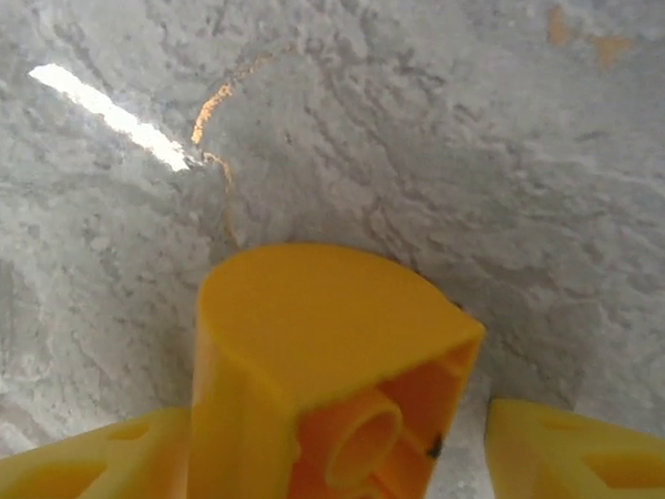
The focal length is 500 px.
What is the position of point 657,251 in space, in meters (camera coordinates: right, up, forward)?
(0.051, 0.000, 0.077)

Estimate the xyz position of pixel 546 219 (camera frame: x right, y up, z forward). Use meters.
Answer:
(0.033, 0.005, 0.076)

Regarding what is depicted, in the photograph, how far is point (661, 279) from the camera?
79 millimetres

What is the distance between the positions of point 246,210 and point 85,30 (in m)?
0.034

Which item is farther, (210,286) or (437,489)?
(437,489)

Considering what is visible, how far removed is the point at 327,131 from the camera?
0.073 meters

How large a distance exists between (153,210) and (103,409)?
0.045 metres

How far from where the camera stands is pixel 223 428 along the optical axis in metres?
0.058

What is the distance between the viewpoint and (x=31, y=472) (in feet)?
0.230

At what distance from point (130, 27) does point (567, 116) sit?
0.062 m

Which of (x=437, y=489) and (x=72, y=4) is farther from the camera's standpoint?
(x=437, y=489)

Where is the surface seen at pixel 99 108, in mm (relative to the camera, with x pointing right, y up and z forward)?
(-34, 21, 73)

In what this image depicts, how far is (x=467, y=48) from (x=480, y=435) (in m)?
0.069

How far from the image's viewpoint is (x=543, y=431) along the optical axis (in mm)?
76

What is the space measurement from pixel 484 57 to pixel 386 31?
1.4 cm

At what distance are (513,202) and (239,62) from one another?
0.147 ft

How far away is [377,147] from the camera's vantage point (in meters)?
0.073

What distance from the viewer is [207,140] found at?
7.4cm

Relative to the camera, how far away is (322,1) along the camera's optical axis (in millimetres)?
65

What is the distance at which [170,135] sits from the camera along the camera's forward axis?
0.074 metres
